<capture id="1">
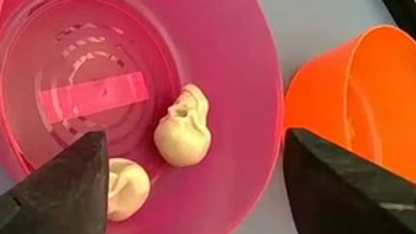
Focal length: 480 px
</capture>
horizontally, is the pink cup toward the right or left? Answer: left
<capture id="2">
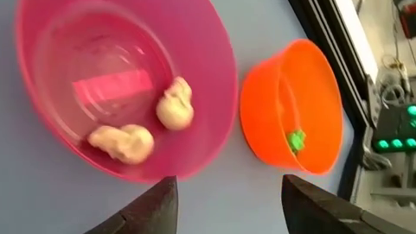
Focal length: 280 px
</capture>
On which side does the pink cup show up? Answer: left
